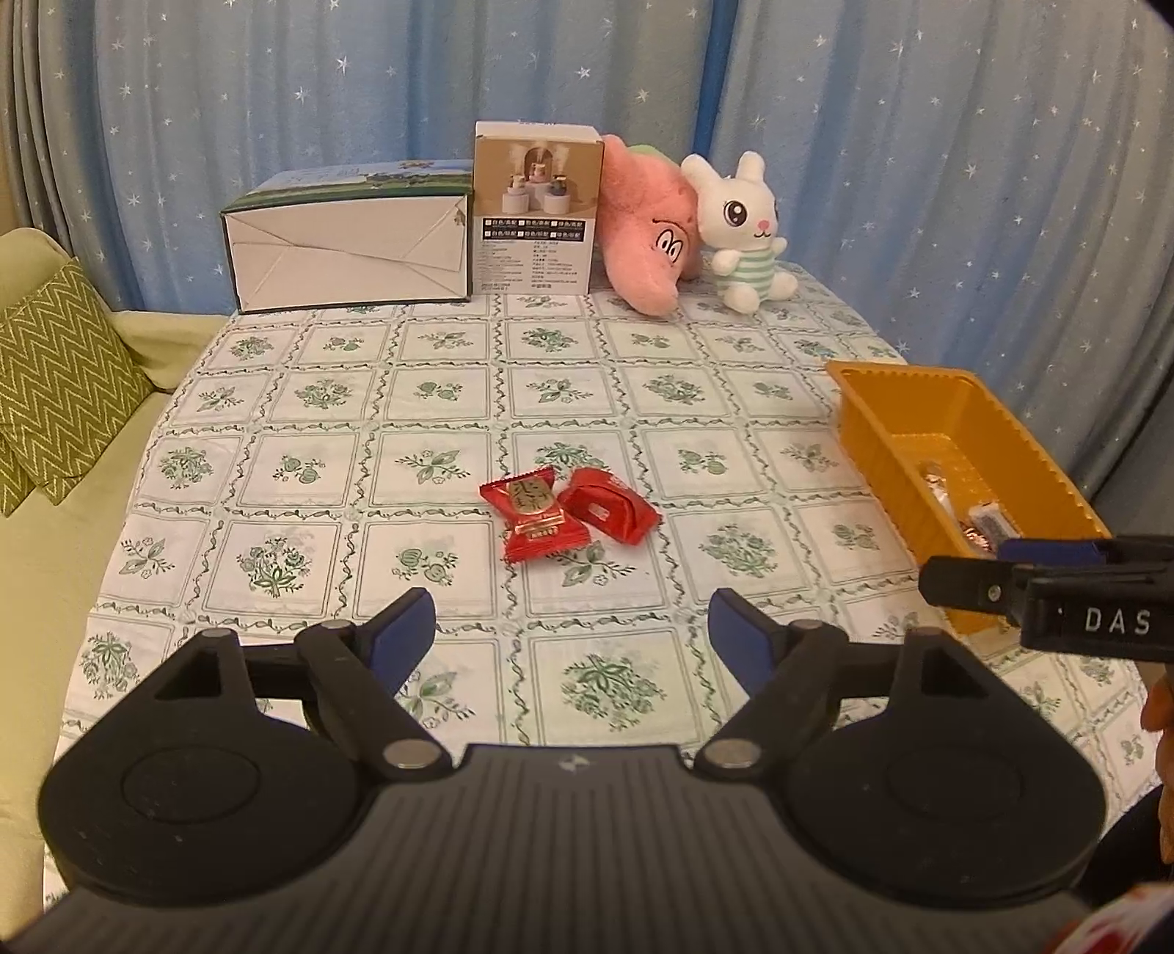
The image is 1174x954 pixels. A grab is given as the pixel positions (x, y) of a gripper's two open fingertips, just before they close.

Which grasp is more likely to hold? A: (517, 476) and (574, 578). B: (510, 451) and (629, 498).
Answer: A

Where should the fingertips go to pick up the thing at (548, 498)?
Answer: [[471, 495], [597, 551]]

